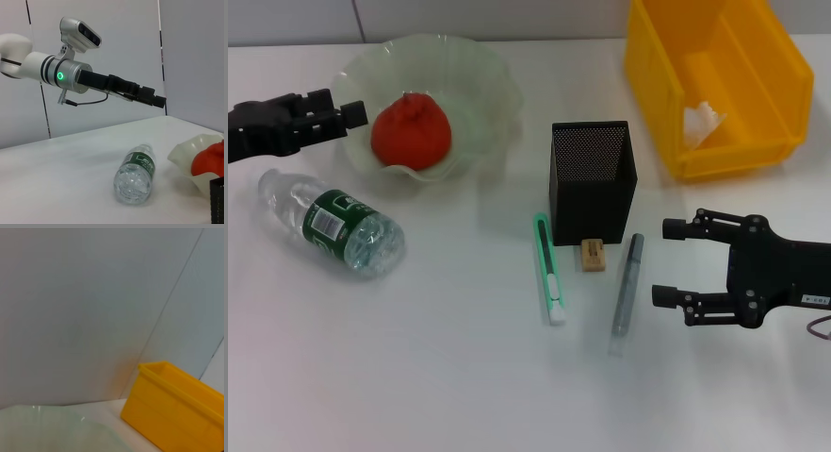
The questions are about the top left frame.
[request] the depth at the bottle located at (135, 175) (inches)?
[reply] About 17.3 in
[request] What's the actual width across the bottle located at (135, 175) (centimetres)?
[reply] About 5.9 cm
